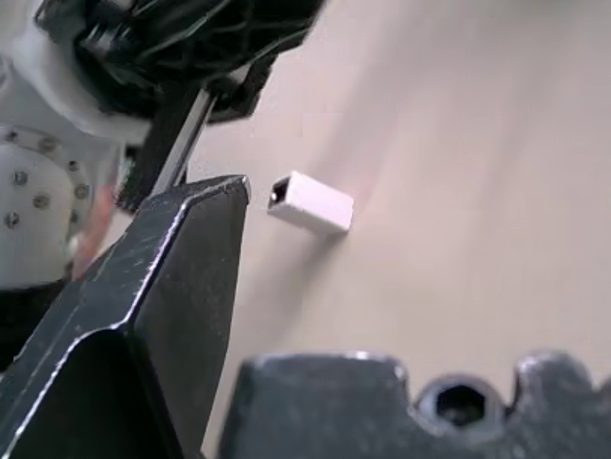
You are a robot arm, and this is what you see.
The physical length of the small white block @ (x=303, y=200) comes to roughly 3.9 cm.
Width-wise, the small white block @ (x=303, y=200) comes in at 2.2 cm.
The distance between the lens and the small white block @ (x=303, y=200) is 26.4 cm.
